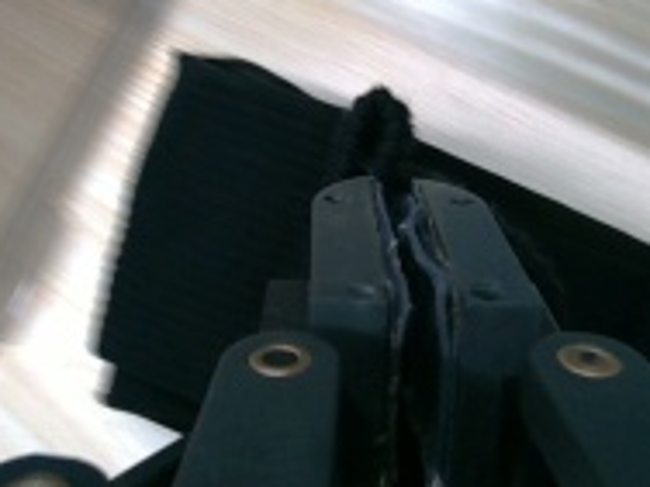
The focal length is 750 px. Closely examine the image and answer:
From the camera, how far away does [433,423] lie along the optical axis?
8.6 centimetres

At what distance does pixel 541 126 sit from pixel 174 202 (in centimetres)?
9.5

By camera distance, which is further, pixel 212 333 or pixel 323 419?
pixel 212 333

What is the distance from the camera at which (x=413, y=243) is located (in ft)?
0.328

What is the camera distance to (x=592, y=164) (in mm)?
175

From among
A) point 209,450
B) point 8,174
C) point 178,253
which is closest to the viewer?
point 209,450

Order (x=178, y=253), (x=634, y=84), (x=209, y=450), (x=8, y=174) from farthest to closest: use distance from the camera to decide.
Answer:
(x=8, y=174), (x=178, y=253), (x=634, y=84), (x=209, y=450)

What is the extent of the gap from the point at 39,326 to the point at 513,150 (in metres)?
0.140

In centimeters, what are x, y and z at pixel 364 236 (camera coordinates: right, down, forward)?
(0.5, -0.1, 9.5)

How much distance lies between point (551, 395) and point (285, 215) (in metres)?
0.126

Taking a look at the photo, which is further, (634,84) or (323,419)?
(634,84)

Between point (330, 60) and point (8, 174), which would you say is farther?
point (8, 174)

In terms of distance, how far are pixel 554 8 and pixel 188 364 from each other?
12.8cm

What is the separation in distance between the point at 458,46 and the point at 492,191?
0.041m

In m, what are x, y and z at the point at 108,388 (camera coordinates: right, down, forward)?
(-0.057, 0.038, 0.201)

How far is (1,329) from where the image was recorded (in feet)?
0.722

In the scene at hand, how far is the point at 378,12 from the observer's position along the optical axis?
20.0 cm

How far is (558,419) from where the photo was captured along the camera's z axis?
0.218 feet

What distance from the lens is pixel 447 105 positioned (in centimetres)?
18.9

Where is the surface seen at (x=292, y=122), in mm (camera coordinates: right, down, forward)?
(-8, -31, 193)

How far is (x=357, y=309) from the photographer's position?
0.082 meters

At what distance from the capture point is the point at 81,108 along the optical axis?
0.743 feet

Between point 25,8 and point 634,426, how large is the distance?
0.774 ft
